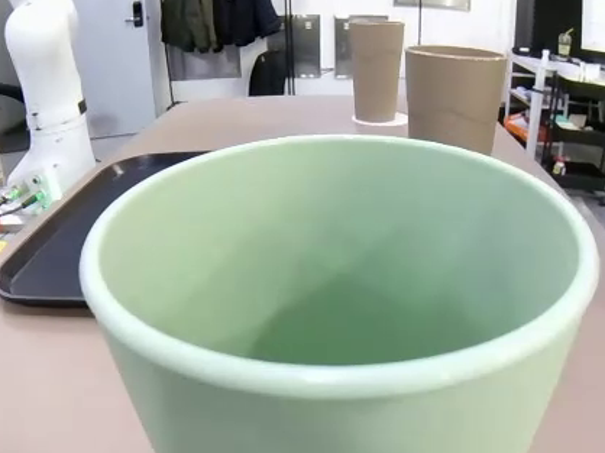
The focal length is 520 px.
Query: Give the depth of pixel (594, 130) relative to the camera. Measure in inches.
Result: 101.2
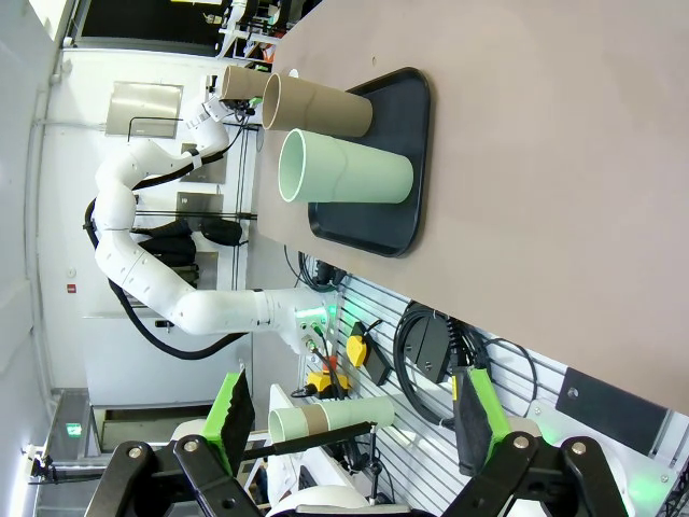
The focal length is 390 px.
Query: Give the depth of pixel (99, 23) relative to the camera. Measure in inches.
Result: 118.9
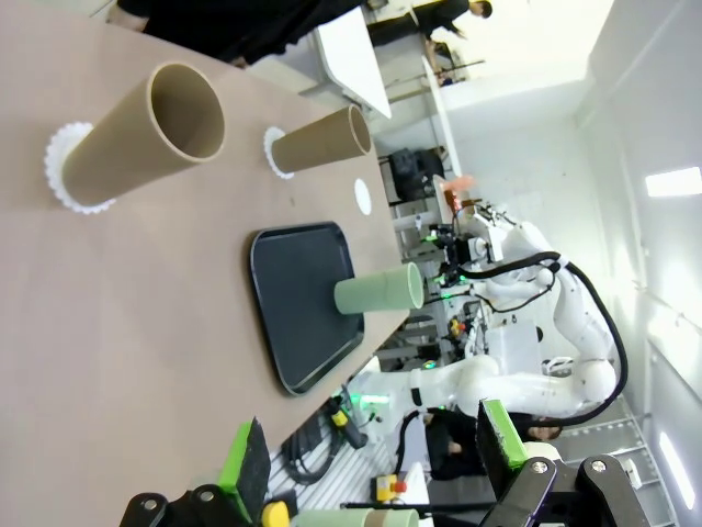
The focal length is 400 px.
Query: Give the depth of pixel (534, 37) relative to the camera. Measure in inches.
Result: 147.0
